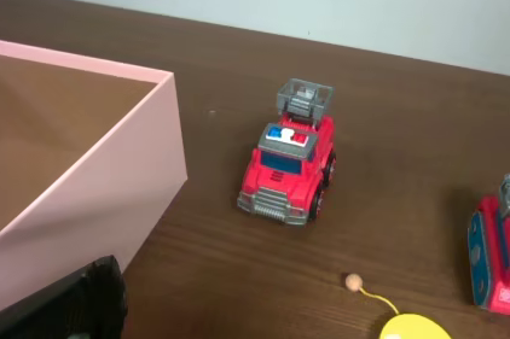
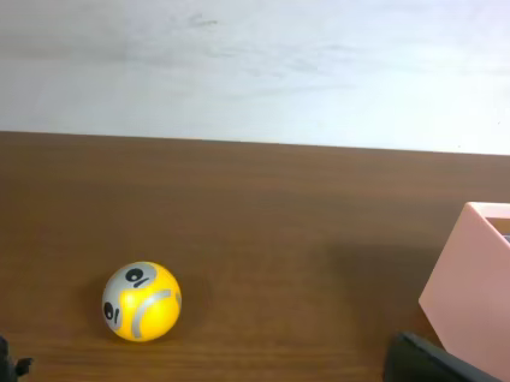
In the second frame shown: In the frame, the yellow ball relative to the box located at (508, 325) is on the left.
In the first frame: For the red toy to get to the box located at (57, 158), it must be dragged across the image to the left.
